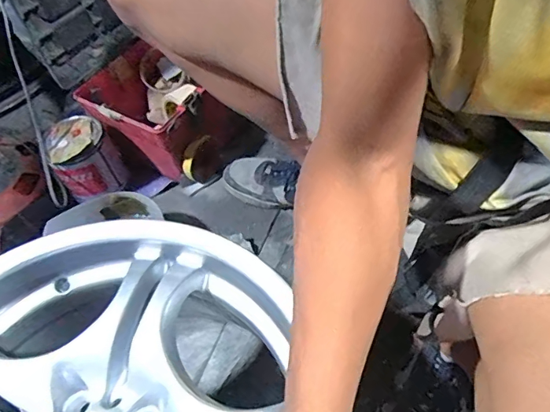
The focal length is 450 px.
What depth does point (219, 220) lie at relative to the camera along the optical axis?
30.19 inches

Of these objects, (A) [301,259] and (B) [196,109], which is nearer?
(A) [301,259]

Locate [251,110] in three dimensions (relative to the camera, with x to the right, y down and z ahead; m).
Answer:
(-0.030, -0.122, 0.574)

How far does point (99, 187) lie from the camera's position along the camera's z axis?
757 millimetres

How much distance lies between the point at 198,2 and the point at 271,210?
371 mm

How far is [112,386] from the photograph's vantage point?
1.415ft

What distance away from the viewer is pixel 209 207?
785mm

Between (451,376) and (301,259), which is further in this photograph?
(451,376)

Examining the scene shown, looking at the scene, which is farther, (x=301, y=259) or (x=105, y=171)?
(x=105, y=171)

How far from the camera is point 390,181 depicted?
321 millimetres

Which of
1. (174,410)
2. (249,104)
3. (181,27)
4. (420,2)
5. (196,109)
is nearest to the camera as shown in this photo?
(420,2)

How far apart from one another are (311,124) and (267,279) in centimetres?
18.8

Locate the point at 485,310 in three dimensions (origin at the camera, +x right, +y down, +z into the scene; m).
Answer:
(0.155, 0.077, 0.325)

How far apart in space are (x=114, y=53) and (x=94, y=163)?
21.1 centimetres

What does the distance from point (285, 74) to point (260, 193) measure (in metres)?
0.29

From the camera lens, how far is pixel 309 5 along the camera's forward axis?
1.502 ft

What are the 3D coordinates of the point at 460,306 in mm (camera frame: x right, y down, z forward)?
(156, 84, 372)

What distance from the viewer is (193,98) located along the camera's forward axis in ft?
2.37

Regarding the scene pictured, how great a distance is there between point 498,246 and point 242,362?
1.297 feet

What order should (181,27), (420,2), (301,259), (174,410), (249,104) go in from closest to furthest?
(420,2) → (301,259) → (174,410) → (181,27) → (249,104)

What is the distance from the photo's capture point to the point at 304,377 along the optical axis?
0.30 meters

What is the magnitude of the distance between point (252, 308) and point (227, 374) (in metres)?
0.19

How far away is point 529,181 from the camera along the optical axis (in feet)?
1.10
